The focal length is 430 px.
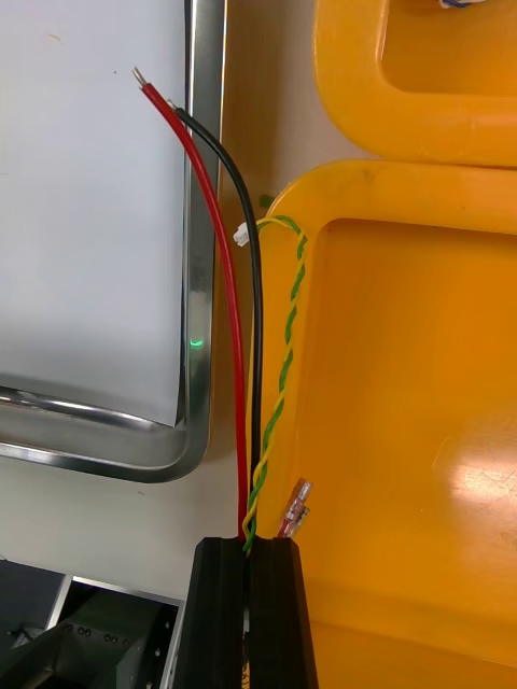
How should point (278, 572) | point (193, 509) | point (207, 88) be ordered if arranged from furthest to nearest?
point (193, 509) → point (207, 88) → point (278, 572)

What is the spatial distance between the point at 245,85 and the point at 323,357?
0.400ft

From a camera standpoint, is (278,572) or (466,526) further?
(466,526)

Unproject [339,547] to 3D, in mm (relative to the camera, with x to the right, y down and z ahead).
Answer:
(54, 122, 254)

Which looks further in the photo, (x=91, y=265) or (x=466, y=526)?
(x=466, y=526)

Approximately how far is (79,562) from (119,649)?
259mm

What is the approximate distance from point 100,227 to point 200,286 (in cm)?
5.9

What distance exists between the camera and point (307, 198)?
115mm

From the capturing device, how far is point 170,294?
20.5cm

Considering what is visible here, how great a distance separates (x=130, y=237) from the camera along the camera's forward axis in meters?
0.197

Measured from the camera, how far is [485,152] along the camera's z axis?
10.3cm

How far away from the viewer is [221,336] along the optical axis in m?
0.214

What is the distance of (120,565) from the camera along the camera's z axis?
306mm

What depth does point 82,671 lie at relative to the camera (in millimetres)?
480

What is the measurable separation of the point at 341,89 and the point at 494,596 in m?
0.283

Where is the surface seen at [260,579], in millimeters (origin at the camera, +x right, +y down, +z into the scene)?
(2, 52, 93)

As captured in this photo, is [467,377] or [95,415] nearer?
[467,377]

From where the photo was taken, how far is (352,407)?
214 mm

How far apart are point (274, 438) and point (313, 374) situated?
69 mm

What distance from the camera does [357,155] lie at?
16.9 centimetres

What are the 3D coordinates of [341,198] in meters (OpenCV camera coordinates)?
(0.025, -0.039, 0.113)

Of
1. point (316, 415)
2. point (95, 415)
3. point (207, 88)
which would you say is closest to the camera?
point (207, 88)

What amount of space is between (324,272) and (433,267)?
46 mm
